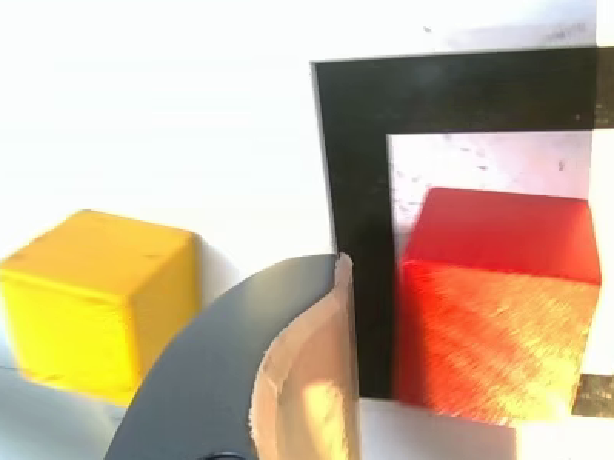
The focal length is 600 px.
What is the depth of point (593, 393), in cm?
17.9
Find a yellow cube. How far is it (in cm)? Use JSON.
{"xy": [100, 299], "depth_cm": 15.3}
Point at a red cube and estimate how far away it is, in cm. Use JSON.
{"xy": [503, 310], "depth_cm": 11.7}
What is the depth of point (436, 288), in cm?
11.9
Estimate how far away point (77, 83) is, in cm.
16.6
